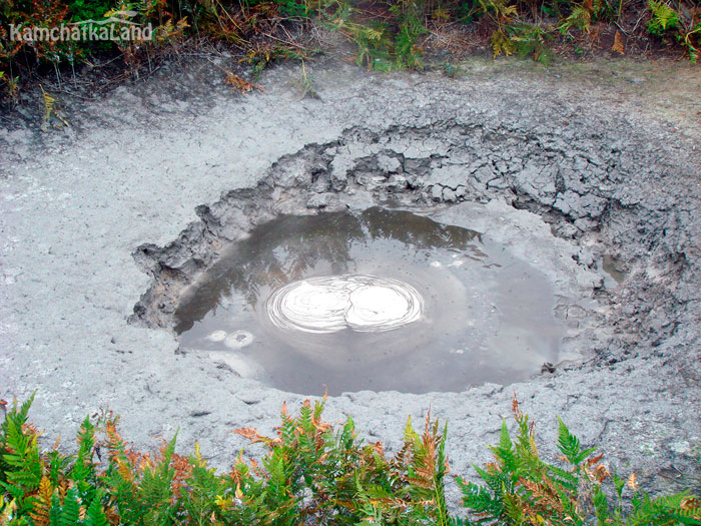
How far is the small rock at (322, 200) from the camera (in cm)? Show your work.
Endpoints: (306, 202), (338, 201)
Actual size ≈ 33.9 cm
Apparent size = √((338 − 306)² + (202 − 201)²) = 32 px
Focal length ≈ 560 px
Depth = focal length × actual size / apparent size = 560 × 33.9 / 32 = 593.2 cm
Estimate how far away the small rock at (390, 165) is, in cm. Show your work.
Endpoints: (377, 163), (401, 163)
Actual size ≈ 26.0 cm
Apparent size = 401 − 377 = 24 px
Depth = focal length × actual size / apparent size = 560 × 26.0 / 24 = 606.7 cm
